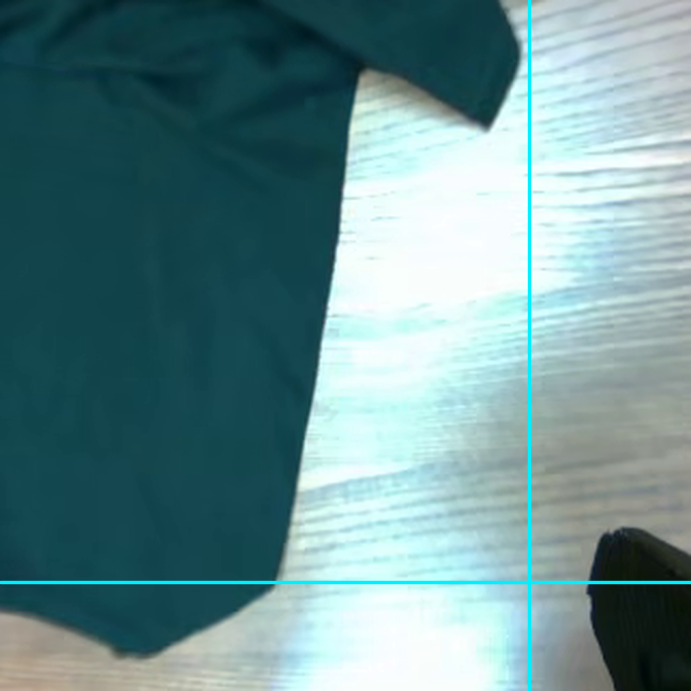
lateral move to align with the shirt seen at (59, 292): Left by 14.0 cm
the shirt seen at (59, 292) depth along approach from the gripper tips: 35.5 cm
